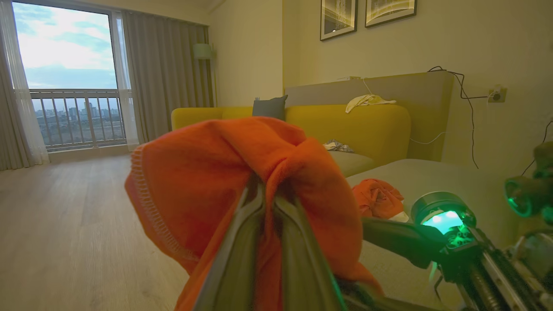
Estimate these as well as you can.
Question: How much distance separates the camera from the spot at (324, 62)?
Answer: 2.36 m

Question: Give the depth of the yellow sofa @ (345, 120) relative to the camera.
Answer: 1.53 m

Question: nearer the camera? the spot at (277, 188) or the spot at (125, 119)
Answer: The spot at (277, 188)

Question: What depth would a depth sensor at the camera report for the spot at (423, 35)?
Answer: 1.60 m

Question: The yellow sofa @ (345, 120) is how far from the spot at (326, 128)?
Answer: 0.17 m

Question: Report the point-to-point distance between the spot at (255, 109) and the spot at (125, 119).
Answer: 2.25 m

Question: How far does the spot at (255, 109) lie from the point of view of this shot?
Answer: 2.22 m

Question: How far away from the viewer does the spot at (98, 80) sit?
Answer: 2.91 m

